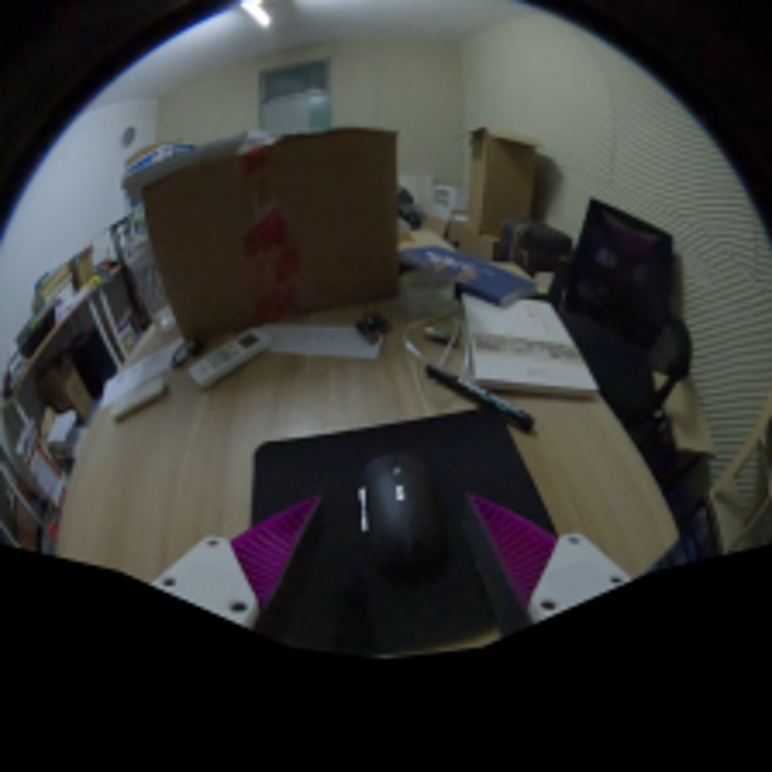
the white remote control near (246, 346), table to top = 2 centimetres
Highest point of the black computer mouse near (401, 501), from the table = 4 centimetres
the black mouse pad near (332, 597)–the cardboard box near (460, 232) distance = 247 centimetres
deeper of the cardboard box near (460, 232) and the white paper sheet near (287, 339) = the cardboard box
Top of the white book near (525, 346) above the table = 2 centimetres
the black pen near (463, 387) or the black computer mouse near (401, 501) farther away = the black pen
